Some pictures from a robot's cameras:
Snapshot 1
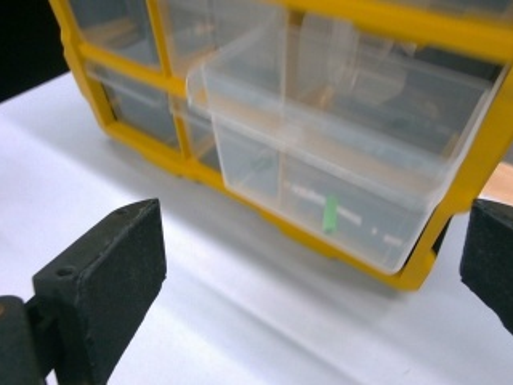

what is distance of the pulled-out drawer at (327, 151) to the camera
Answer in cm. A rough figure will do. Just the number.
13
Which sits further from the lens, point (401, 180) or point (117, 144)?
point (117, 144)
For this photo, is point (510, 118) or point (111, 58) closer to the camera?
point (510, 118)
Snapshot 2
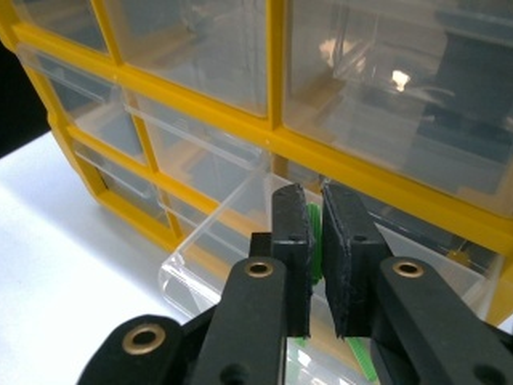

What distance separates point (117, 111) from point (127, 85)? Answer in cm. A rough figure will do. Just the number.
5
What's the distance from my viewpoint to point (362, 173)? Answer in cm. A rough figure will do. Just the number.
16
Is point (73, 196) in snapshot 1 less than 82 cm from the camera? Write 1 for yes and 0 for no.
1
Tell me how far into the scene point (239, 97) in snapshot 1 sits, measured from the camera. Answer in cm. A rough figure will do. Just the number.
15
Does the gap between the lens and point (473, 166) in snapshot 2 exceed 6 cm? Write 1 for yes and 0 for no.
1
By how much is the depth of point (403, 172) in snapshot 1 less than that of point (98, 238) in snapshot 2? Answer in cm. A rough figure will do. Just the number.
29
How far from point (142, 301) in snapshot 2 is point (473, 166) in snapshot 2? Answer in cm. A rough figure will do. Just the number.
32
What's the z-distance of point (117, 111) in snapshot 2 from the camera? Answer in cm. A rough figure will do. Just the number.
27
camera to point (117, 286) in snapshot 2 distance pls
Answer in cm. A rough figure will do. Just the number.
36
